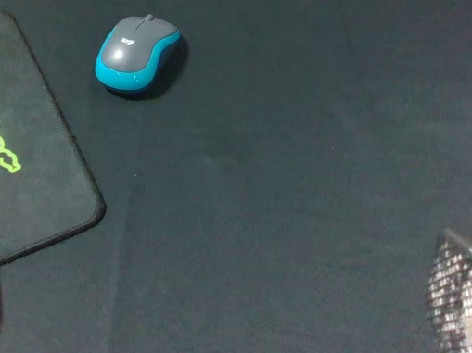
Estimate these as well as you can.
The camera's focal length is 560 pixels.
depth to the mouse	48 centimetres.
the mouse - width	6 centimetres.
